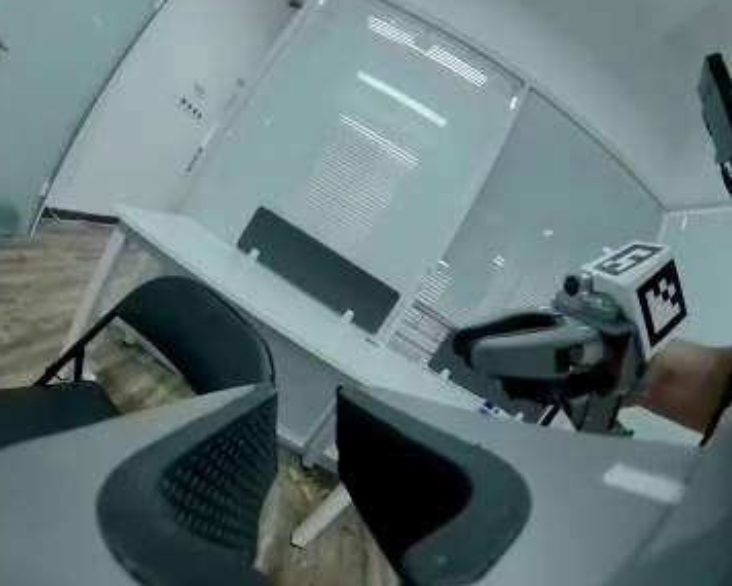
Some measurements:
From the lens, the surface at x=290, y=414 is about one hundred fifty-nine centimetres away.
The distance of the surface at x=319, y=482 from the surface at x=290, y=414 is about thirty-seven centimetres.
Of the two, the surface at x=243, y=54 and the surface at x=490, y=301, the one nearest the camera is the surface at x=490, y=301.
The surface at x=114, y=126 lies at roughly one hundred sixty-eight centimetres from the camera.
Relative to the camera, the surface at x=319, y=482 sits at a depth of one hundred forty-eight centimetres.
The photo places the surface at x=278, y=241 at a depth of one hundred thirty-nine centimetres.
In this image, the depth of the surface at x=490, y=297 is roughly one hundred fifty-eight centimetres.
